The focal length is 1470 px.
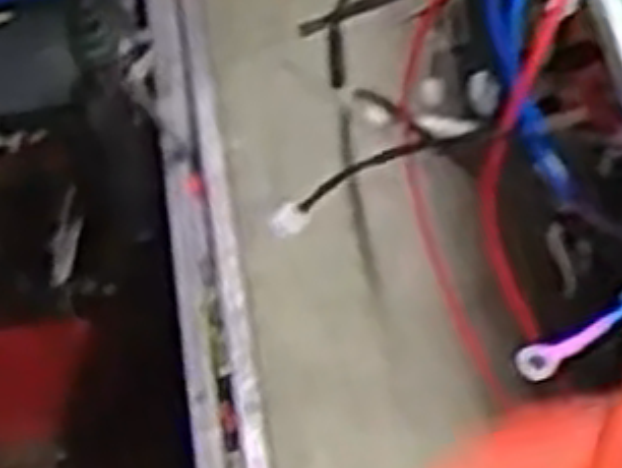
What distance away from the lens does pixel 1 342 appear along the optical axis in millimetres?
1157

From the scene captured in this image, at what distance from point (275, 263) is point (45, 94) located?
201mm

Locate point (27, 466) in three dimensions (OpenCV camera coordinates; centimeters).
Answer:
(-23.5, 19.4, 120.3)

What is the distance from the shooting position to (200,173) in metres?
0.934

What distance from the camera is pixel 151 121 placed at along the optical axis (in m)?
0.917

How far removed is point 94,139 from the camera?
920 mm

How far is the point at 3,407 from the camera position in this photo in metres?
1.193

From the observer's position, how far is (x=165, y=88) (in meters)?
0.962

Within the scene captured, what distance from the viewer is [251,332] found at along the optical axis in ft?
2.813

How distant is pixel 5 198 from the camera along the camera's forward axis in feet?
4.253

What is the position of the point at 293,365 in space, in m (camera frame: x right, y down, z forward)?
(-0.010, 0.075, 0.844)

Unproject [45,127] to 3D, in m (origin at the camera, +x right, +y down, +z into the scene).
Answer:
(-0.170, -0.069, 0.937)

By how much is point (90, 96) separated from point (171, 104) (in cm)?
8.5

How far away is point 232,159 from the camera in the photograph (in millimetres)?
958
